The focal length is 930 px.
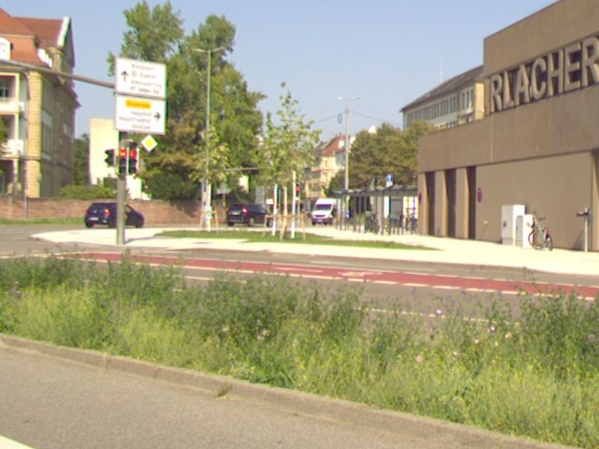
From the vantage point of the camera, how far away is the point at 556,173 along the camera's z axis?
27562 millimetres

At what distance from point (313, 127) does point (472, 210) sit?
7.06 meters

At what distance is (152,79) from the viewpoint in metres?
32.7

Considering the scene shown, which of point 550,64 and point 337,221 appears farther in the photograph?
point 337,221

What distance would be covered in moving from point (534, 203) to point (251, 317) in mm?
22617

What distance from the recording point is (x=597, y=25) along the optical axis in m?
24.9

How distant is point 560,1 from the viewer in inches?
1073

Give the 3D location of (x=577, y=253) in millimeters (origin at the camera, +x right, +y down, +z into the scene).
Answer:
(8042, 860, 26007)

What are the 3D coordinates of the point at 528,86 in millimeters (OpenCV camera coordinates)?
(7683, -4494, 30127)

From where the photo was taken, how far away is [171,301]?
32.5 feet

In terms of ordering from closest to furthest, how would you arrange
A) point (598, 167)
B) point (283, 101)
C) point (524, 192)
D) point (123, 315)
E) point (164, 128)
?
point (123, 315)
point (598, 167)
point (524, 192)
point (164, 128)
point (283, 101)

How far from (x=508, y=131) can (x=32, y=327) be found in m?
24.6

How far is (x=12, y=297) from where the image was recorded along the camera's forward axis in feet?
36.3

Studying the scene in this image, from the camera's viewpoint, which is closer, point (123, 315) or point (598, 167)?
point (123, 315)

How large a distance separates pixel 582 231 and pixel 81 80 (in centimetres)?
1672

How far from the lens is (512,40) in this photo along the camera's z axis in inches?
1227

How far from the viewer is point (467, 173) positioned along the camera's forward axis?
120ft

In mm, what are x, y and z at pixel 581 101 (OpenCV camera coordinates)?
(8146, -3446, 25758)

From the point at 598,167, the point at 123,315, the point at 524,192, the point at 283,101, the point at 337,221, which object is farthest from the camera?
the point at 337,221

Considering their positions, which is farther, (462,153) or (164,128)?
(462,153)

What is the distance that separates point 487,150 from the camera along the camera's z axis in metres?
33.7

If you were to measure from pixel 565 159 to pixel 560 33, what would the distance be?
3.82 metres

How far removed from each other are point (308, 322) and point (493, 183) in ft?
83.8
